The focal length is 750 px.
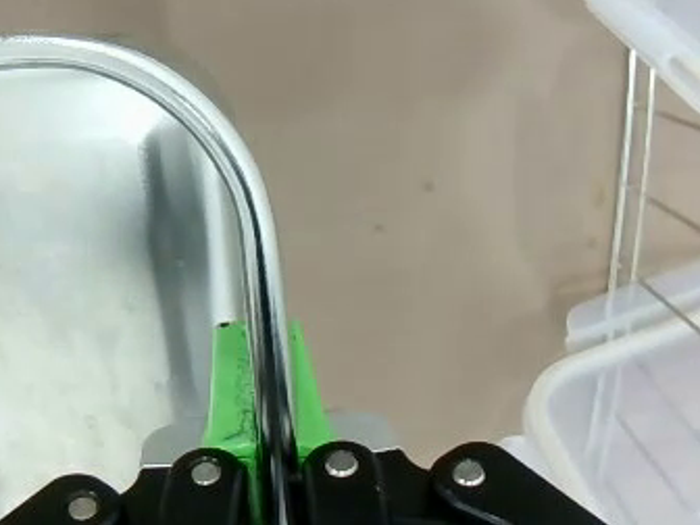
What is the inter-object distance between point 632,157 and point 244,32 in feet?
0.580

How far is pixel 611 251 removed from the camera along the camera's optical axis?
340 mm

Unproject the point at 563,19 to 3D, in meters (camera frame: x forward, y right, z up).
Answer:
(0.297, 0.090, 0.099)

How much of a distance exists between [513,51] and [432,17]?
0.122ft

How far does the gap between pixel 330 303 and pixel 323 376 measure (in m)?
0.038

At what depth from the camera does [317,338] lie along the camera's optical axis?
34.3 centimetres

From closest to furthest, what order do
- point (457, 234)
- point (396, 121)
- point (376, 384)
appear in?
point (396, 121), point (457, 234), point (376, 384)

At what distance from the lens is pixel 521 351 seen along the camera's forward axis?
35.6cm

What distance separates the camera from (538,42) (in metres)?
0.299

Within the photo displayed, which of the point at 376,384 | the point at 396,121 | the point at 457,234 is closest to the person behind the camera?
the point at 396,121

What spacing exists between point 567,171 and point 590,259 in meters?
0.045

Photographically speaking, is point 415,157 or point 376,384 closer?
point 415,157

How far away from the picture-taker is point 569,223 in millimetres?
333

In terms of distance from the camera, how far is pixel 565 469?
10.74 inches

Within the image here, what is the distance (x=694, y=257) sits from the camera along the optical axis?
0.346 meters

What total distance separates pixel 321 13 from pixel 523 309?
162 millimetres

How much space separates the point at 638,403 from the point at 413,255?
11.8 centimetres

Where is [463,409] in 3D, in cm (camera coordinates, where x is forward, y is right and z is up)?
(36.7, 5.6, -7.2)

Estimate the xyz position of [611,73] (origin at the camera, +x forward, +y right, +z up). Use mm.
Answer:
(307, 113, 79)

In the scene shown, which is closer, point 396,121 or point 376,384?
point 396,121

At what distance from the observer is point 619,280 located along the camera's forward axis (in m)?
0.347

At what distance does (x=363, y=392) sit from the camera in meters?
0.357
